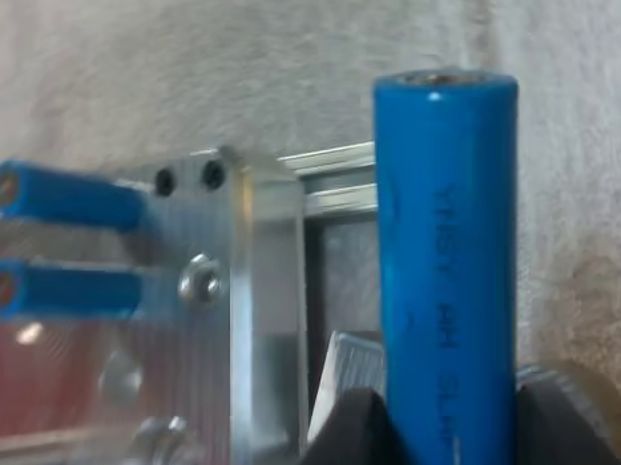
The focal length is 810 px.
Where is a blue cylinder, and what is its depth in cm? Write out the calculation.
Location: (443, 122)
Edges: (382, 285), (513, 285)
Span in pixels = 513 - 382 = 131 px
Actual span ≈ 1.3 cm
Depth = focal length * actual span / span in pixels = 810 * 1.3 / 131 = 8.0 cm
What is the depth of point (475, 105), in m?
0.075
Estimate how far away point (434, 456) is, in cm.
8.5
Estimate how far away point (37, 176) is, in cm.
24.8
